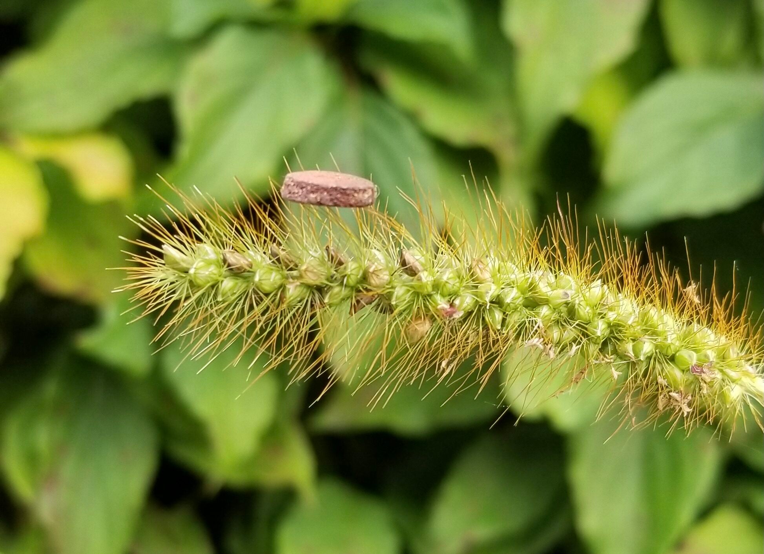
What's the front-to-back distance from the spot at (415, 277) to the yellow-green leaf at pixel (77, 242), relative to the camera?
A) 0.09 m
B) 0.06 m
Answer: A
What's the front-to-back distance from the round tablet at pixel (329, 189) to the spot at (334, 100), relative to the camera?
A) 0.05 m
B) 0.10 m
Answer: B
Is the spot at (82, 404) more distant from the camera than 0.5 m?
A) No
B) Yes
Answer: A
